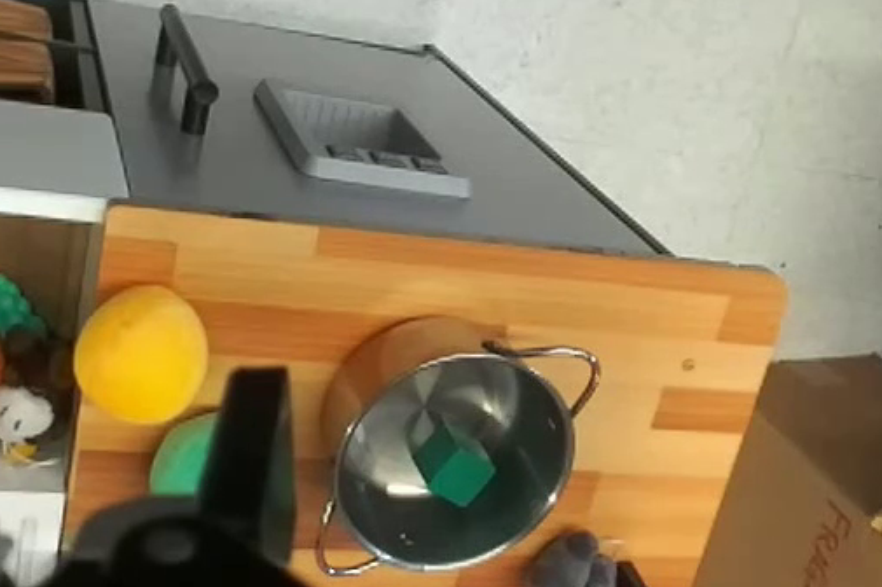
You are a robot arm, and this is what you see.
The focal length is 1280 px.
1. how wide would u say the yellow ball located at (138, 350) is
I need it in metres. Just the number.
0.060
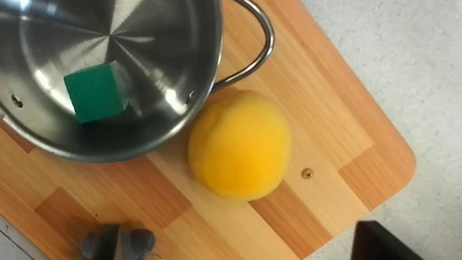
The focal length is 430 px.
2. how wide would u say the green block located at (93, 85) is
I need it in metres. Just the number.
0.031
